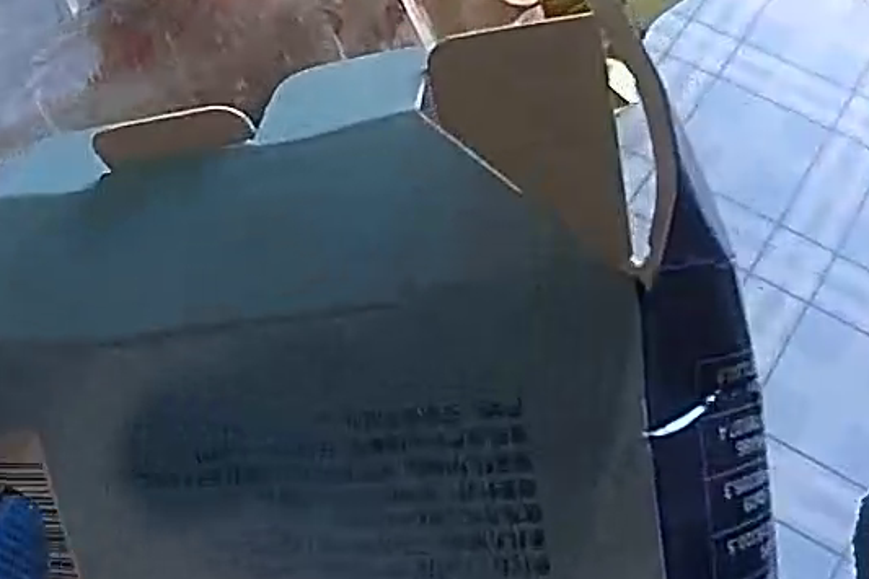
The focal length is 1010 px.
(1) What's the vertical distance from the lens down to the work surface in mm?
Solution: The camera is at 210mm.
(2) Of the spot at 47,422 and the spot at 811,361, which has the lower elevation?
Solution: The spot at 811,361 is lower.
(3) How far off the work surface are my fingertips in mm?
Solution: I'd estimate 83mm.
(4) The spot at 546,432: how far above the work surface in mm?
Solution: It's 110mm up.
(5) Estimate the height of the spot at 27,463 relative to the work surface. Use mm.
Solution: Its height is 93mm.
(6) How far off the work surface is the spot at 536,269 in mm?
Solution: It's 119mm up.
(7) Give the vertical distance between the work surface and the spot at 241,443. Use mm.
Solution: It's 102mm up.
